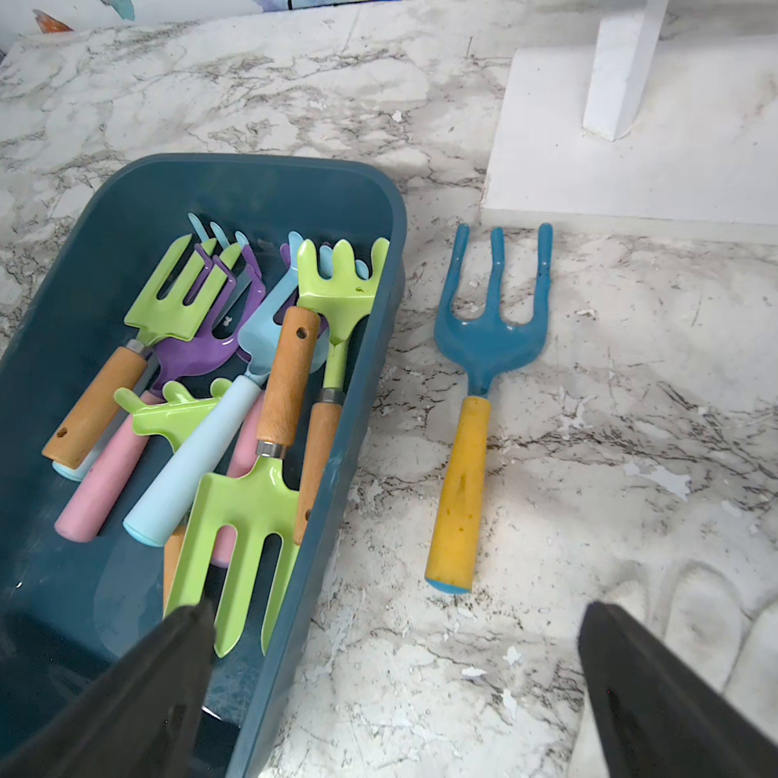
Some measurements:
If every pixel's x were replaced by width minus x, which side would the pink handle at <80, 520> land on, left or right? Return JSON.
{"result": "right"}

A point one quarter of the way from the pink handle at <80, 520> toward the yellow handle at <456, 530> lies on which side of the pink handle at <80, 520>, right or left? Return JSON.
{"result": "right"}

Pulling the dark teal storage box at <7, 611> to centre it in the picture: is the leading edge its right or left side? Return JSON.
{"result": "right"}

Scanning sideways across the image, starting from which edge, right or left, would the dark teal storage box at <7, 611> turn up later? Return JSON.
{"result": "right"}

